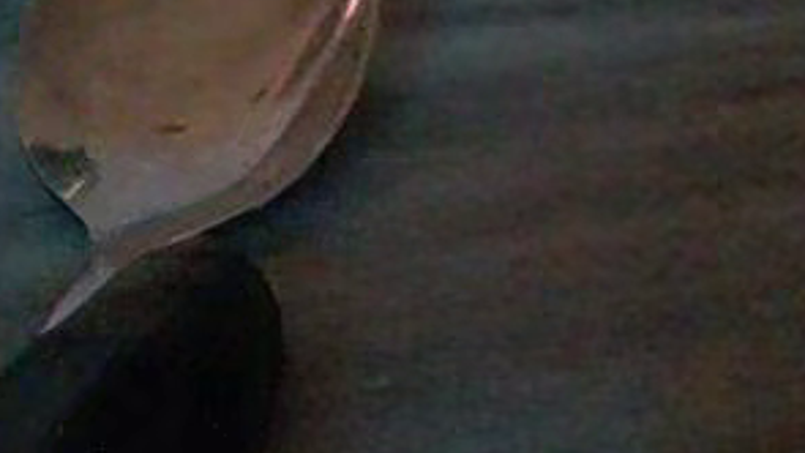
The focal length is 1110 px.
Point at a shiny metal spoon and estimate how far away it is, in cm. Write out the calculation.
Pixel: (200, 20)
Edges: (23, 39), (372, 39)
Size in the image = 372 - 23 = 349 px
Physical size ≈ 3.9 cm
Distance = focal length × physical size / size in the image = 1110 × 3.9 / 349 = 12.4 cm
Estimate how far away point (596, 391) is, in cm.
10.1
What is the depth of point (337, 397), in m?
0.099
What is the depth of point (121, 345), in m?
0.077
